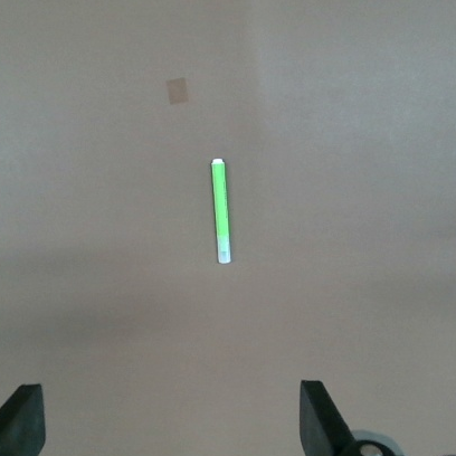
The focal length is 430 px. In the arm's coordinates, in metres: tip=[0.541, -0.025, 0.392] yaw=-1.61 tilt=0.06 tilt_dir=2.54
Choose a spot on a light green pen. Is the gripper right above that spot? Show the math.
Light green pen: at (218, 165)
Where the gripper would land: (204, 230)
Offset right in the image ≈ 0.020 m
Offset up in the image ≈ 0.082 m
Image right, in the arm's axes = (cos(yaw), sin(yaw)) = (cos(-1.61), sin(-1.61)) = (-0.039, -0.999)
Image up, in the arm's axes = (-sin(yaw), cos(yaw)) = (0.999, -0.039)
Move = offset right · image right + offset up · image up = 0.020 · (-0.039, -0.999) + 0.082 · (0.999, -0.039) = (0.081, -0.023) m
New position = tip + move = (0.541, -0.025) + (0.081, -0.023) = (0.622, -0.048) m
Length of the move = √(0.081² + (-0.023)²) = 0.084 m
Lined up (within 0.02 m)? 0.084 ≥ 0.02, so no
